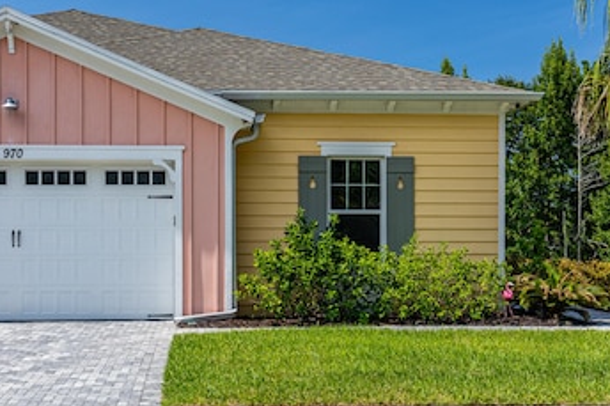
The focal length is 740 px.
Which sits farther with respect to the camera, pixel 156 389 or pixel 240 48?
pixel 240 48

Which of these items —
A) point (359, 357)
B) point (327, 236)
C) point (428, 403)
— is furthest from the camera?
point (327, 236)

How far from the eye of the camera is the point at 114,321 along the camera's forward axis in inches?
474

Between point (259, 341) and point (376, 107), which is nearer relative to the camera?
point (259, 341)

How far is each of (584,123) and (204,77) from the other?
658cm

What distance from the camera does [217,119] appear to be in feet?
40.1

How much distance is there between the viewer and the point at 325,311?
39.0ft

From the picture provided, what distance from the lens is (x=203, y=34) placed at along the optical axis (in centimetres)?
1735

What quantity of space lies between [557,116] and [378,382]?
21567 millimetres

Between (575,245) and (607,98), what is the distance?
16.9m

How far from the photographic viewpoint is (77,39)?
1170cm

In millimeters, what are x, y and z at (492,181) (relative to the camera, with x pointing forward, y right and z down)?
(13569, 3360, -370)

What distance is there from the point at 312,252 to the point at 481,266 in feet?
9.32

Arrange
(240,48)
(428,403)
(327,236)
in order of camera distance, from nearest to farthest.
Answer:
(428,403) → (327,236) → (240,48)

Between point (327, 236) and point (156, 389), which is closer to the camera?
point (156, 389)

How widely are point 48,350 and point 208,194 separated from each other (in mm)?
3837

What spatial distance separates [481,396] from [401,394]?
749mm

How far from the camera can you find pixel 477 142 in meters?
13.6

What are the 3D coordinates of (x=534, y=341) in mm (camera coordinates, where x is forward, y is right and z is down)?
(10219, 3146, 1905)

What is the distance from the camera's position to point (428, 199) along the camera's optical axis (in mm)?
13442

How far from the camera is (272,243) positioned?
39.3 feet

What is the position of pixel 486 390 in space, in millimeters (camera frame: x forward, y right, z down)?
(7190, 1766, 1832)

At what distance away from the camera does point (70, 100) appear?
1199 centimetres
